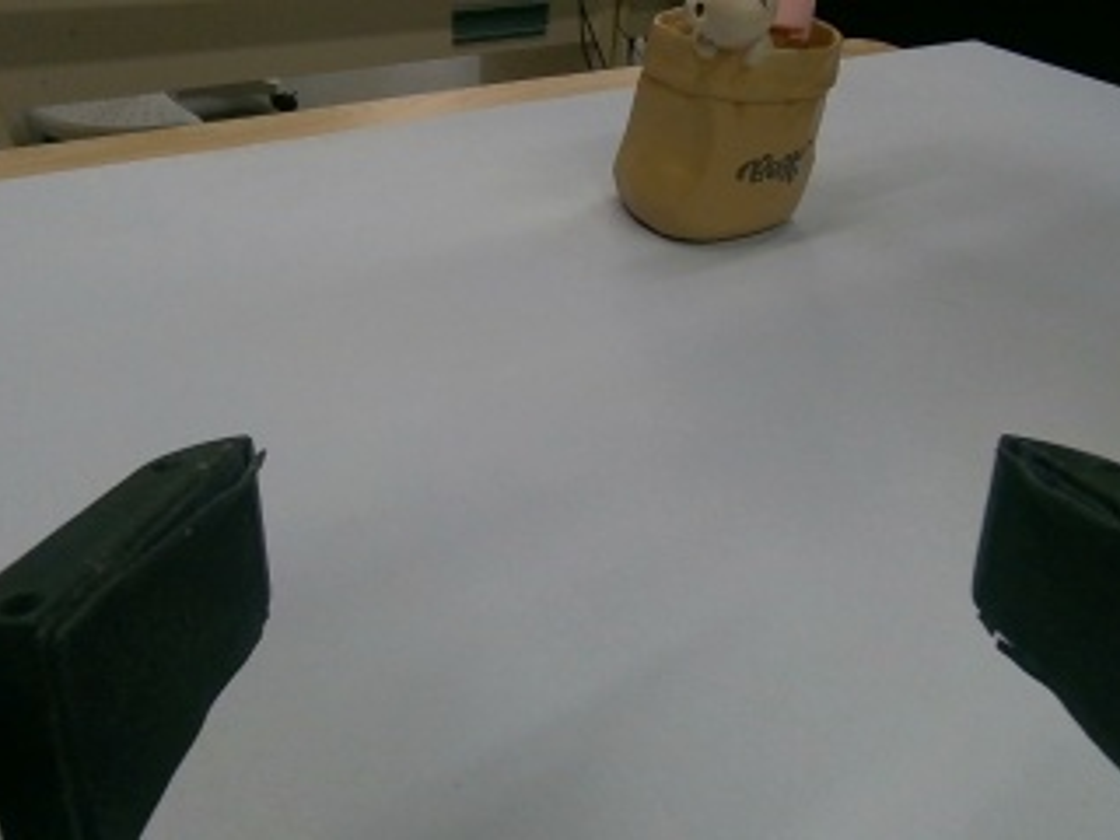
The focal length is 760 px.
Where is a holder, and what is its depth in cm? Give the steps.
Pixel: (729, 141)
Endpoints: (636, 102), (813, 146)
Apparent size = √((813 − 636)² + (146 − 102)²) = 182 px
Real size ≈ 7.4 cm
Depth = focal length × real size / apparent size = 760 × 7.4 / 182 = 30.9 cm
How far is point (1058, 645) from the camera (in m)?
0.083
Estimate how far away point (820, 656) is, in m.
0.175
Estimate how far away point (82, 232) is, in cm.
30.5
